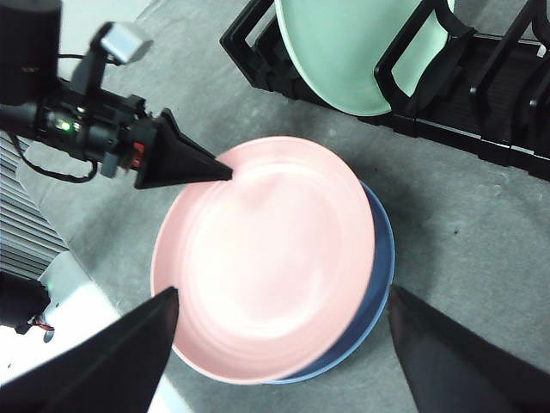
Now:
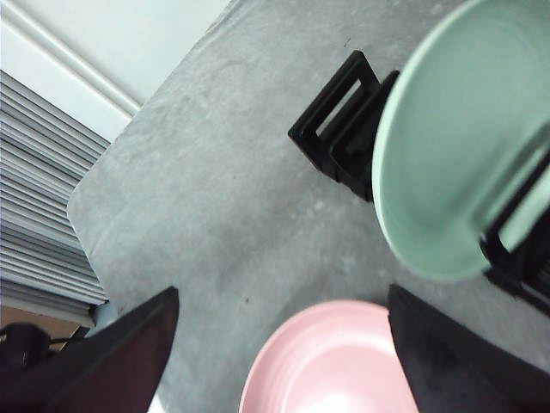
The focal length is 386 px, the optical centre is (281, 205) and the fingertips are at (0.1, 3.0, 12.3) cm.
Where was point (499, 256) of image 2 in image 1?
[395, 96]
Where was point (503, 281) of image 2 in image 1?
[403, 124]
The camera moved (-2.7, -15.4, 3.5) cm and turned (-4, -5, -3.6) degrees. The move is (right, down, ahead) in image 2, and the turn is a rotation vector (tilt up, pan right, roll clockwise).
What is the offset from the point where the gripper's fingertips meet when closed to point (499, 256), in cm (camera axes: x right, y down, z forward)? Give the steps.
In image 1: (395, 96)
Lens distortion: small
Corrected for the turn = (395, 96) rotated by (4, 5, 3.6) degrees = (444, 71)
Parallax in y = 71 - 256 = -185 px
Pixels from centre = 71 - 205 = -134 px
Depth = (focal length * move down - pixels from centre * move ahead) / parallax = (386 * (-15.4) - (-134) * 3.5) / (-185) = (-5944.4 - (-469)) / (-185) = -5475.4 / (-185) = 29.6 cm
Right of the camera: about 16.5 cm
Down from the camera: about 3.9 cm
From the fingertips = (right, down, depth) - fingertips = (16.5, 3.9, 29.6) - (0.1, 3.0, 12.3) = (16.4, 0.9, 17.3) cm
If I closed now, would that point be between the fingertips? no
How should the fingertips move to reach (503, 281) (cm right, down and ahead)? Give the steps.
In image 1: (403, 124)
Lens distortion: small
Corrected for the turn = (403, 124) rotated by (4, 5, 3.6) degrees = (450, 102)
Parallax in y = 102 - 281 = -179 px
Pixels from centre = 102 - 205 = -103 px
Depth = (focal length * move down - pixels from centre * move ahead) / parallax = (386 * (-15.4) - (-103) * 3.5) / (-179) = (-5944.4 - (-360.5)) / (-179) = -5583.9 / (-179) = 31.2 cm
Right of the camera: about 17.7 cm
Down from the camera: about 6.1 cm
From the fingertips = (right, down, depth) - fingertips = (17.7, 6.1, 31.2) - (0.1, 3.0, 12.3) = (17.6, 3.1, 18.9) cm
If I closed now, would that point be between the fingertips? no
